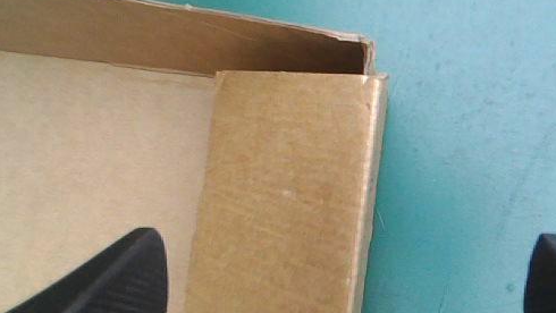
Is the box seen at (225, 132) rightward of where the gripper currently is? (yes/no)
No.

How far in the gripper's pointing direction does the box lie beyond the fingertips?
The remaining forward travel before the fingers are even with the box is 12.1 cm.

